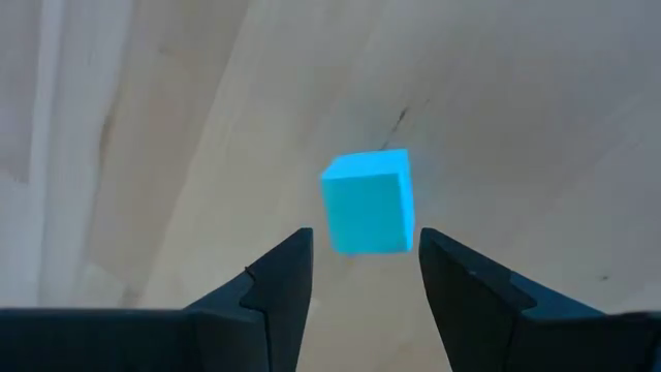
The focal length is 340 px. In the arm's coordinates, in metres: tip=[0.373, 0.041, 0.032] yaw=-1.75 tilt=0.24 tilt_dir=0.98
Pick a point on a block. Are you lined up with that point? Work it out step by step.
Block: pixel (366, 177)
Going straight down, the gripper lands at: (370, 230)
Gap right in the picture: about -0.002 m
Gap up in the picture: about 0.020 m
Picture right, in the arm's axes = (cos(yaw), sin(yaw)) = (cos(-1.75), sin(-1.75)) = (-0.178, -0.984)
Picture up, in the arm's axes = (-sin(yaw), cos(yaw)) = (0.984, -0.178)
Move = gap right * picture right + gap up * picture up = -0.002 * (-0.178, -0.984) + 0.020 * (0.984, -0.178) = (0.020, -0.002) m
New position = tip + move = (0.373, 0.041) + (0.020, -0.002) = (0.393, 0.039) m
Distance to move = sqrt(0.020^2 + (-0.002)^2) = 0.02010 m
Lined up (within 0.02 m)? 0.02010 >= 0.02, so no
